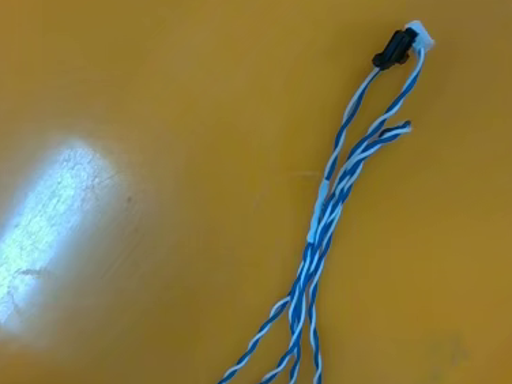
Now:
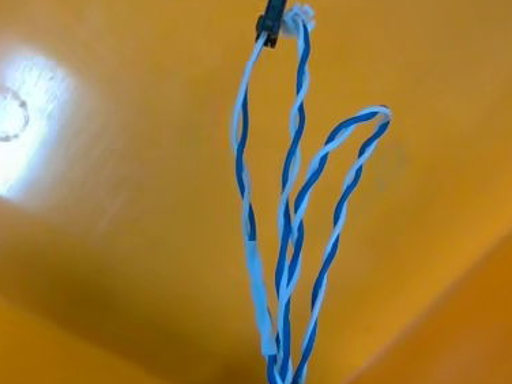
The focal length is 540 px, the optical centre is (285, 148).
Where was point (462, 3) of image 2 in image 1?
out of view
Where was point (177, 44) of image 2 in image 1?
[233, 243]
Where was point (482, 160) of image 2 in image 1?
out of view
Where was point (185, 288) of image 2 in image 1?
out of view
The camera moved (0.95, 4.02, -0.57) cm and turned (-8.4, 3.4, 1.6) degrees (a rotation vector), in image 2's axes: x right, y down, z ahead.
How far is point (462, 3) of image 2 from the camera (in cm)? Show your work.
In image 1: out of view, so can't triangulate
Depth ≈ 17.8 cm
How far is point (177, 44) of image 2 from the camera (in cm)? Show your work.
In image 1: (233, 243)
Lens distortion: small
Without the rotation = (233, 243) rotated by (8.4, -3.4, -1.6) degrees = (203, 165)
Disparity in y = 165 - 44 = 121 px
Pixels from centre = 165 - 148 = 17 px
Depth = (focal length * move down - pixels from centre * move ahead) / disparity = (540 * 4.02 - 17 * (-0.57)) / 121 = (2170.8 - (-9.69)) / 121 = 2180.49 / 121 = 18.0 cm
